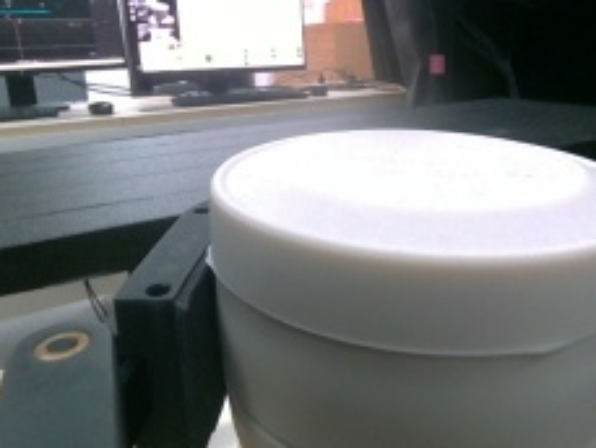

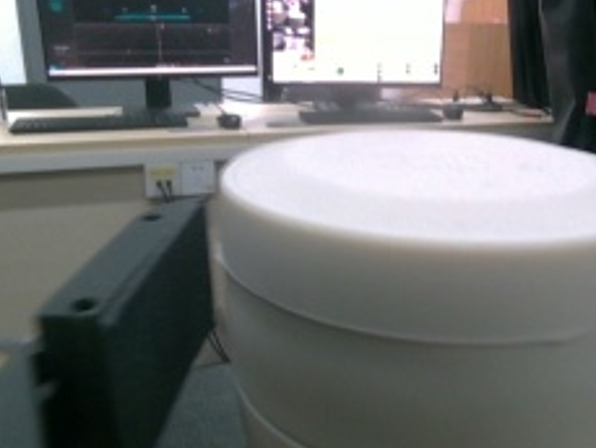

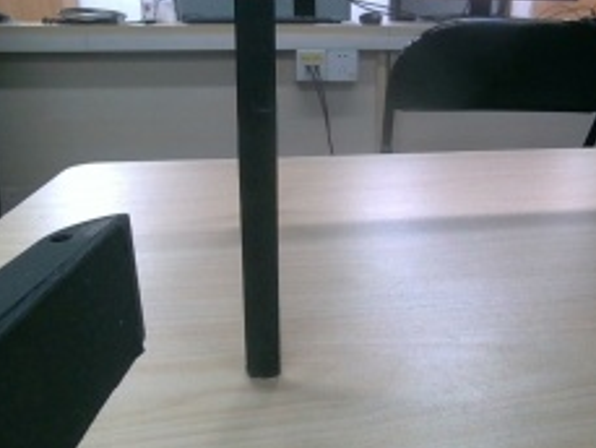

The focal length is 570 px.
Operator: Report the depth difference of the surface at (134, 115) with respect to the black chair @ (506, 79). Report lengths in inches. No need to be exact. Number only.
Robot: 23
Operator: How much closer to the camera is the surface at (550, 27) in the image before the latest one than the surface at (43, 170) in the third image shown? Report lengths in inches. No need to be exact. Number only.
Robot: 9
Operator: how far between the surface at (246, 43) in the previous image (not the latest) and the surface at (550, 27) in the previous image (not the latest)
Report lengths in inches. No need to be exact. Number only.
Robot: 35
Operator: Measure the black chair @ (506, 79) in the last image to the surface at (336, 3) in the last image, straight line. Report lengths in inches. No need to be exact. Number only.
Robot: 43
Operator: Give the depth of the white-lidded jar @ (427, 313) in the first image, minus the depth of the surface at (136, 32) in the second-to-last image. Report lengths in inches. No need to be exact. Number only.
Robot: -63
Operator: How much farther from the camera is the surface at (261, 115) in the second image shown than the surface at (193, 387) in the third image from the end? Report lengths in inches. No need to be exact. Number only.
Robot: 65
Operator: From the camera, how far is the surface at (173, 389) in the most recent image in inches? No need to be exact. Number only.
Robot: 6
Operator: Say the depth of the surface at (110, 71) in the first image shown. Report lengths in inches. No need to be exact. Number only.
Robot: 75
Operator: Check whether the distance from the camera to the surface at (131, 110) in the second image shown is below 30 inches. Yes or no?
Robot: No
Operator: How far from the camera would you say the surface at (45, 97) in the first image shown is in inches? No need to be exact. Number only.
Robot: 73
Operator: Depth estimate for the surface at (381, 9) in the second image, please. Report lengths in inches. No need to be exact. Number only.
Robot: 69
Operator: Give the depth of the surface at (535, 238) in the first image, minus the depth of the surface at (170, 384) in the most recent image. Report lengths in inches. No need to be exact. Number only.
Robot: -4
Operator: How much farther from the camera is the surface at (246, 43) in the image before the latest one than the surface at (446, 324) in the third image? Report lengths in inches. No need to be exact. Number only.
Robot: 61
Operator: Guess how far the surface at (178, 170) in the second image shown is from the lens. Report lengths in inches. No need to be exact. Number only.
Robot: 57
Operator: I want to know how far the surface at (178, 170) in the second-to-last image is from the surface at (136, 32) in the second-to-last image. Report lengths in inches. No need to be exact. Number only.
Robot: 19
